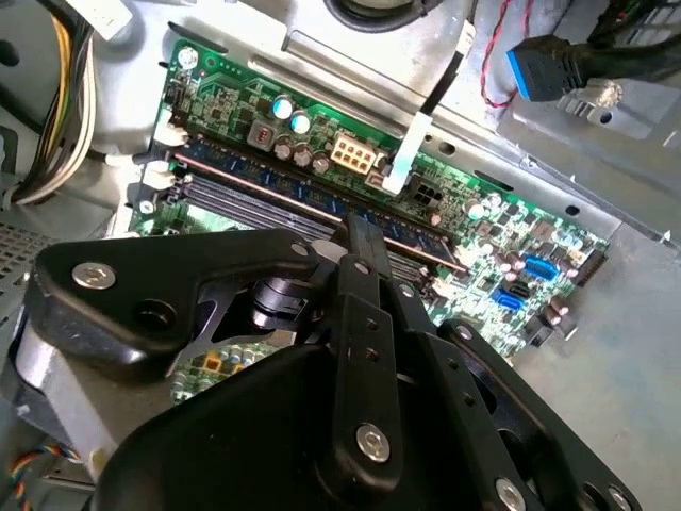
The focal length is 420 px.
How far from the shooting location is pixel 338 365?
0.245 feet

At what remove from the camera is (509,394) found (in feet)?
0.325

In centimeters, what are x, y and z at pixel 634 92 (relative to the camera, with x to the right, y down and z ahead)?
(9.5, -5.2, 13.4)

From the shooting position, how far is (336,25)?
0.186 metres

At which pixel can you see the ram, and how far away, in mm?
(271,194), 172 mm

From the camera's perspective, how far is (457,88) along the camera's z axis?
0.668 ft

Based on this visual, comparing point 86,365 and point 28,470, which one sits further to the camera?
point 28,470

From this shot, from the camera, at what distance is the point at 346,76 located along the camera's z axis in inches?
7.70

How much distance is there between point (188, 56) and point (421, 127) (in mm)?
102

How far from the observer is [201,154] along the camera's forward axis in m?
0.171

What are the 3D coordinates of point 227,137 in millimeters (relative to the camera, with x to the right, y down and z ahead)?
(-51, -53, 190)

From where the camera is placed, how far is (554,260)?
0.238 m

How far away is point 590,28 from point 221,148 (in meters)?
0.166

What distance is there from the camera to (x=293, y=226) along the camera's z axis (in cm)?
20.9

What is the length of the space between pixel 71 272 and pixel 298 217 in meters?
0.142

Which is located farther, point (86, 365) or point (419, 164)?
point (419, 164)

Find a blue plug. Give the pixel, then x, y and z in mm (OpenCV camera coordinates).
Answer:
(548, 59), at (75, -70, 149)

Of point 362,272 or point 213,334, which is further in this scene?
point 362,272

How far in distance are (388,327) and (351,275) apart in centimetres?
2.6
